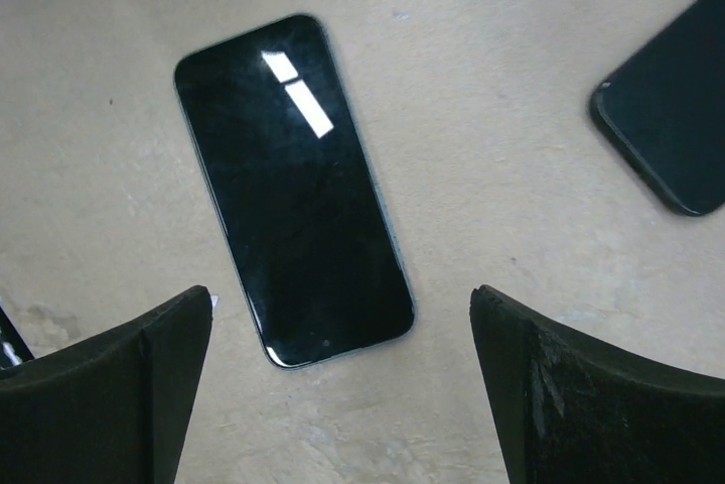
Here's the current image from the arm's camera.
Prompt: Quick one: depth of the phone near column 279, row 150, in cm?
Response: 19.1 centimeters

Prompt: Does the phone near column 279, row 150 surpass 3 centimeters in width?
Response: yes

